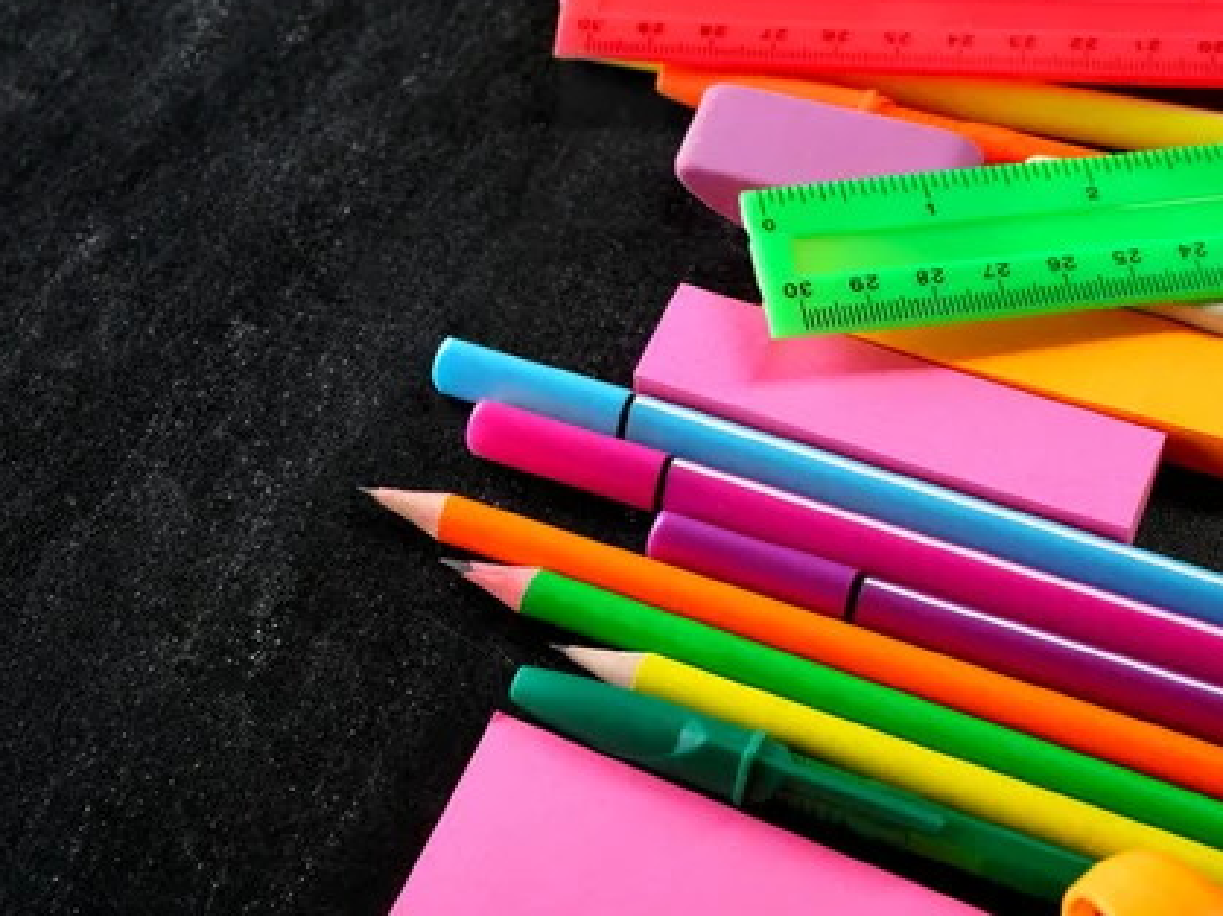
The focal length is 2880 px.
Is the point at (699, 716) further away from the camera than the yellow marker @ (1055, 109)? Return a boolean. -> false
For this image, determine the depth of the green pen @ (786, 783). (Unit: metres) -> Roughly 0.405 metres from the viewpoint.
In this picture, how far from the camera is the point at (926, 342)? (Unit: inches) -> I'd estimate 17.5 inches.
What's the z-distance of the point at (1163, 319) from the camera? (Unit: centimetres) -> Looks like 44.5 centimetres.
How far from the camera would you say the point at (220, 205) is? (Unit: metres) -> 0.484 metres or so.
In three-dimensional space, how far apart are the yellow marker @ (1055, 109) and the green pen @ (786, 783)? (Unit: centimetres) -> 13.0 centimetres
